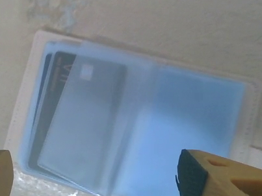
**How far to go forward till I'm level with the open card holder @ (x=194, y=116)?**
0.066 meters

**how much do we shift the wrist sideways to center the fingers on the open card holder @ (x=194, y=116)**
0.063 meters right

